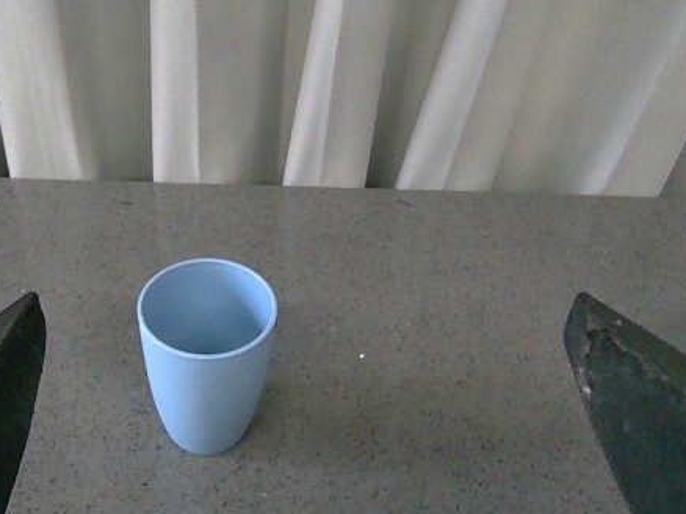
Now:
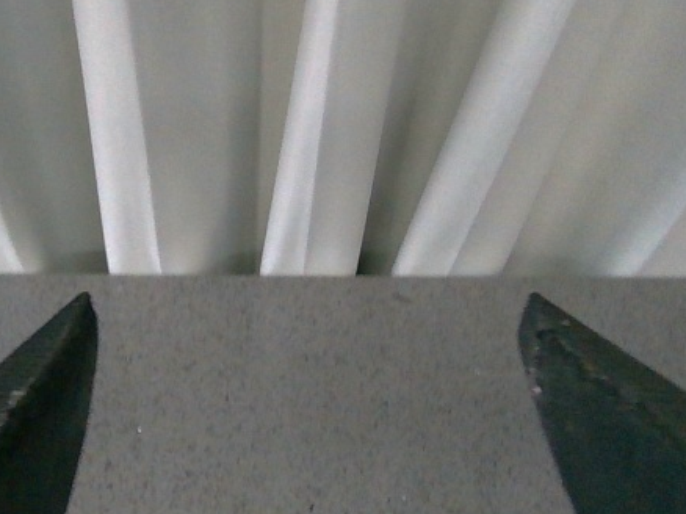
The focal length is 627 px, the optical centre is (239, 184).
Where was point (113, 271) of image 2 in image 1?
[158, 176]
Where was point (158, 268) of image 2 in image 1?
[197, 176]
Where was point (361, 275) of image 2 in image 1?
[369, 185]
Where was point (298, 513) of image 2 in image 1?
[319, 331]
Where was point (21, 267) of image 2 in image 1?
[80, 171]
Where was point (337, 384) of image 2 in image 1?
[350, 255]
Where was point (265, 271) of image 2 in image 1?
[287, 182]
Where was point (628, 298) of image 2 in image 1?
[596, 207]
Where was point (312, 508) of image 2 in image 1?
[331, 328]
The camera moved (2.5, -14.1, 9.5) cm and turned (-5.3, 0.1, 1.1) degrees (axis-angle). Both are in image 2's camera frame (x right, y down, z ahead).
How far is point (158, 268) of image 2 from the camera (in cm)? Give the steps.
Match in image 1: (197, 176)
Lens distortion: small
With the camera's turn undone = (197, 176) rotated by (5.3, -0.1, -1.1) degrees = (195, 119)
Parallax in y = 119 − 268 = -149 px
Pixels from centre = 119 − 184 = -65 px
Depth = (focal length × move down − pixels from centre × move ahead) / parallax = (627 × (-14.1) − (-65) × 9.5) / (-149) = (-8840.7 − (-617.5)) / (-149) = -8223.2 / (-149) = 55.2 cm
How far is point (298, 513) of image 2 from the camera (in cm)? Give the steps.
Match in image 1: (319, 331)
Lens distortion: small
With the camera's turn undone = (319, 331) rotated by (5.3, -0.1, -1.1) degrees = (319, 269)
Parallax in y = 269 − 513 = -244 px
Pixels from centre = 269 − 184 = 85 px
Depth = (focal length × move down − pixels from centre × move ahead) / parallax = (627 × (-14.1) − 85 × 9.5) / (-244) = (-8840.7 − 807.5) / (-244) = -9648.2 / (-244) = 39.5 cm
